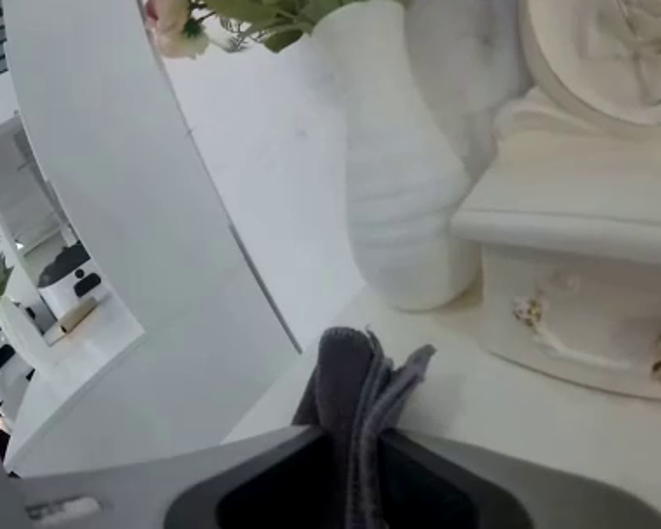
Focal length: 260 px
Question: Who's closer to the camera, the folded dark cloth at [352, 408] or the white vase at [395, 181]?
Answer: The folded dark cloth

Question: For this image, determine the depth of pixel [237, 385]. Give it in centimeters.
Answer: 52.6 cm

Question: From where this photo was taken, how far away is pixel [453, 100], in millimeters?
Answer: 180 mm

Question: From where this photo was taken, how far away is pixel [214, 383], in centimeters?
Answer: 48.9 cm

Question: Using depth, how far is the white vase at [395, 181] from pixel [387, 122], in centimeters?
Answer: 3.6 cm

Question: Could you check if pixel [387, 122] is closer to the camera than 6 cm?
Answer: No

